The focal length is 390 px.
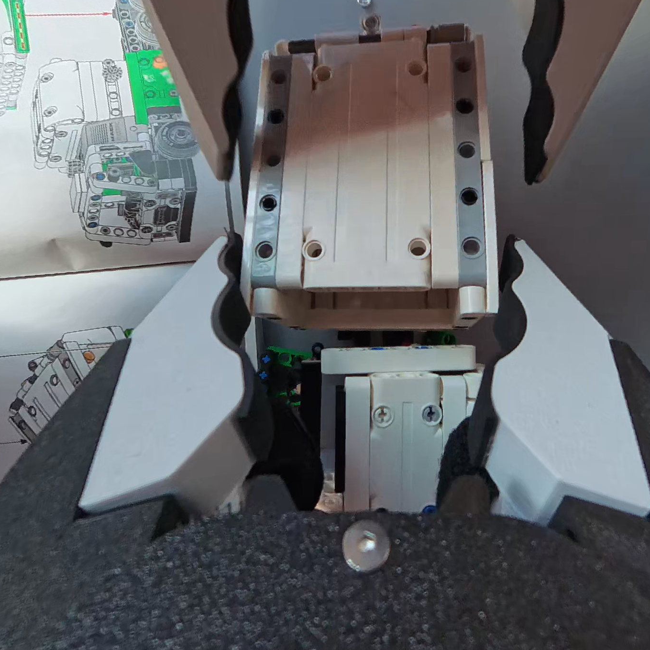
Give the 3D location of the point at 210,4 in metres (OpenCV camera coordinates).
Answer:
(-0.026, -0.075, 0.085)

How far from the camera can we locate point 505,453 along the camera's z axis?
6.8 centimetres

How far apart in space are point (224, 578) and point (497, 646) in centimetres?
3.2

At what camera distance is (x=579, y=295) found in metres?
0.220

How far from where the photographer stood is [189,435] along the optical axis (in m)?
0.074

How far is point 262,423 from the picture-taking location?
0.082 metres

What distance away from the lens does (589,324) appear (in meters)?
0.086

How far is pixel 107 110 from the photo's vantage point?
19.9 cm

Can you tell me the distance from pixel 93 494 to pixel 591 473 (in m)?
0.078

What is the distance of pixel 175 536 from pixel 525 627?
4.4 centimetres

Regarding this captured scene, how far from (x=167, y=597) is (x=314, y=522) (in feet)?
0.060

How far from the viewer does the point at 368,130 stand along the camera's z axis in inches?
4.71

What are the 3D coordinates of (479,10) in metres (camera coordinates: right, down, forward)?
(0.094, -0.190, 0.200)

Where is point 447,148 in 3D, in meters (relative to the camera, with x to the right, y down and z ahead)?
(0.040, -0.057, 0.114)

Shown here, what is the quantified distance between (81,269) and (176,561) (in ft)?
0.649

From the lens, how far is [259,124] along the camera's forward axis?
128 millimetres

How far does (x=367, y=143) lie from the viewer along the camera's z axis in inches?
4.70
